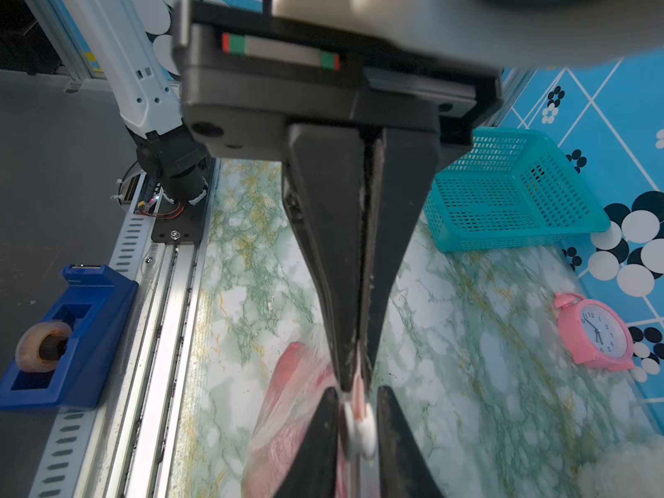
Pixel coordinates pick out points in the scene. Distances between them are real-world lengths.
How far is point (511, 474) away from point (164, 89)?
663 mm

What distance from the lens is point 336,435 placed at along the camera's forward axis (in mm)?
72

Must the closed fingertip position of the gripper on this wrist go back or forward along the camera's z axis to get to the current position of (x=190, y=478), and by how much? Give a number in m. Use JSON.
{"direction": "forward", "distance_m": 0.235}

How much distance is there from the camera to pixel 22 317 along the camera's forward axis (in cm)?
39.3

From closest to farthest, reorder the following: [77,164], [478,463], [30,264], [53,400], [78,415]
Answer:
[53,400], [78,415], [478,463], [30,264], [77,164]

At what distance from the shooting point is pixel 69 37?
2.003ft

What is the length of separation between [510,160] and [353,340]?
743mm

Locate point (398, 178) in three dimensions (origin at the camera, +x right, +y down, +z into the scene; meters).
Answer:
(0.021, -0.020, 0.084)

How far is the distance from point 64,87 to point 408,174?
0.83 m

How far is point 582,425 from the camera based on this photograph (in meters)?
0.42

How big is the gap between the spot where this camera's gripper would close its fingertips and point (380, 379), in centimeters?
34.5

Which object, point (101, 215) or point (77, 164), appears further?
point (77, 164)

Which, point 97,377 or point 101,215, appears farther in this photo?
point 101,215

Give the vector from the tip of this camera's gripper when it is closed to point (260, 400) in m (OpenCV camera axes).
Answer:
(-0.099, 0.136, 0.279)

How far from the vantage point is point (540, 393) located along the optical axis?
43.2 centimetres

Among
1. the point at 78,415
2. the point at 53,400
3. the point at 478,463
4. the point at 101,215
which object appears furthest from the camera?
the point at 101,215

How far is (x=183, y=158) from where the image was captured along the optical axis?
1.386 ft

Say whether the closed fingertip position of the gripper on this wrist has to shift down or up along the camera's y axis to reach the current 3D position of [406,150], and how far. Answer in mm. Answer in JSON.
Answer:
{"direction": "up", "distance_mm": 77}

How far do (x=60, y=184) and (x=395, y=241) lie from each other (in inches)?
24.88

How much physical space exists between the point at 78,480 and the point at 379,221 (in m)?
0.43

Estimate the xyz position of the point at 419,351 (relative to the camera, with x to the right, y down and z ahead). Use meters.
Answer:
(0.141, 0.151, 0.437)

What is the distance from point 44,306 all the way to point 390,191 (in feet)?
1.71

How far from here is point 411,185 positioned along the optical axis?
3.39 inches

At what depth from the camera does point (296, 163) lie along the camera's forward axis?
0.08 m

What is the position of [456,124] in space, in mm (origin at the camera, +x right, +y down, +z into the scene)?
(50, -46, 107)

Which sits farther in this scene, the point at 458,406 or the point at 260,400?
the point at 458,406

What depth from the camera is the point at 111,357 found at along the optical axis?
0.38 metres
